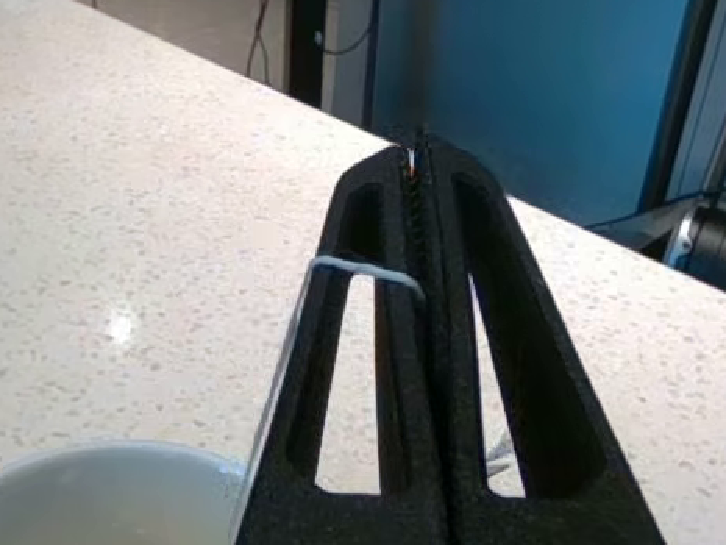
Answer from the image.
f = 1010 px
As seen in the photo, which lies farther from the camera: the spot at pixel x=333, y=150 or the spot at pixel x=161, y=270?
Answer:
The spot at pixel x=333, y=150 is more distant.
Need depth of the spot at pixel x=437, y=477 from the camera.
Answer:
It's roughly 84 millimeters from the lens.
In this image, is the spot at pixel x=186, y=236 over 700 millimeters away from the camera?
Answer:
No.
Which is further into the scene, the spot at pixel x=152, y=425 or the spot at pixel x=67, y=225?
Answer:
The spot at pixel x=67, y=225, by depth.
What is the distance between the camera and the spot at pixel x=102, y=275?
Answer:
The depth is 440 millimeters.
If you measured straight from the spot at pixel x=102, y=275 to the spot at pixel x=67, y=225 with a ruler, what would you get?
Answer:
They're about 46 millimeters apart.
